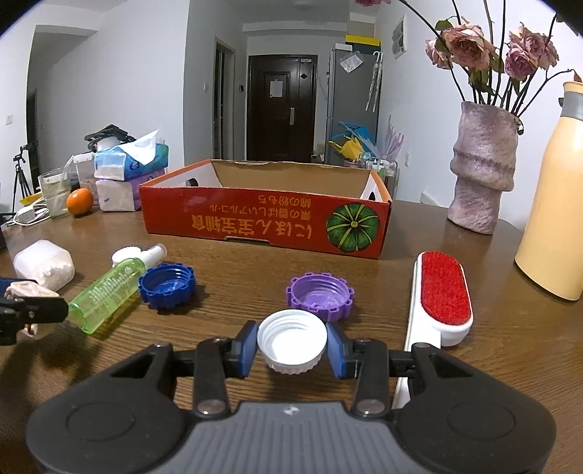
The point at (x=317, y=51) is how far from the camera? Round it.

roughly 3.5 metres

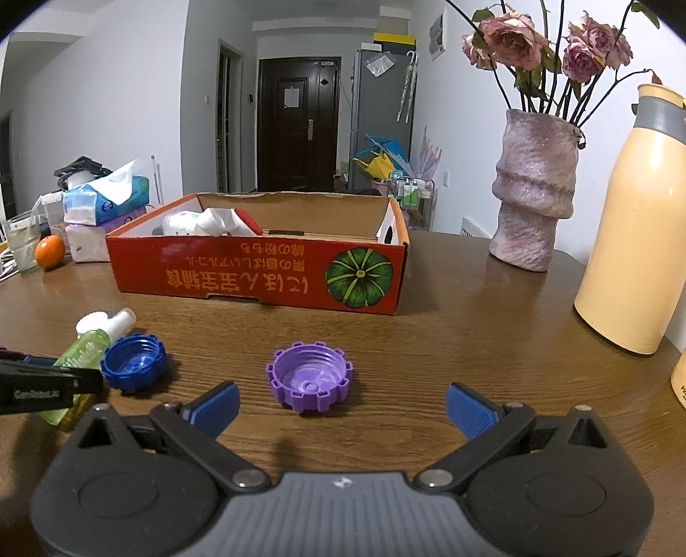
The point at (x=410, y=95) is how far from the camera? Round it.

roughly 2.4 metres

